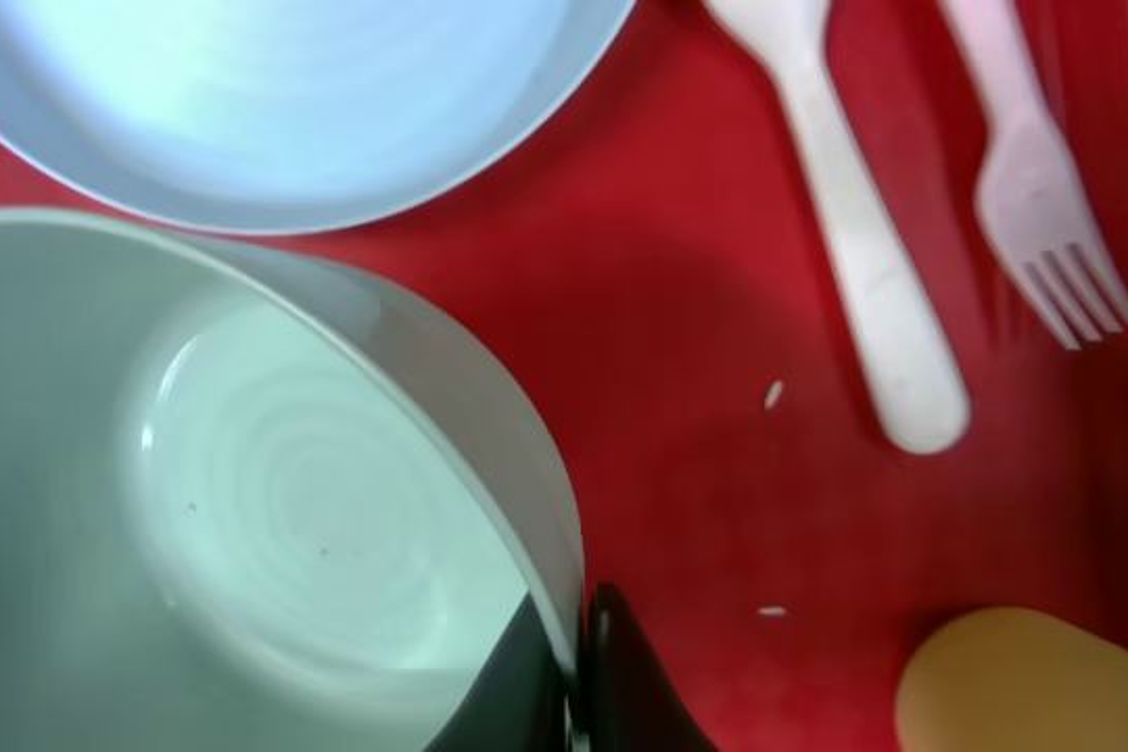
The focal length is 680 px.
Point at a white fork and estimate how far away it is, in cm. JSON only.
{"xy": [1032, 209], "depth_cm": 16.5}
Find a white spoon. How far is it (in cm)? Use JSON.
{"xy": [911, 377], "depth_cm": 17.1}
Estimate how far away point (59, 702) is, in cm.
11.9
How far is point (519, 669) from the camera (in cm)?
6.8
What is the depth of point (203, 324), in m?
0.124
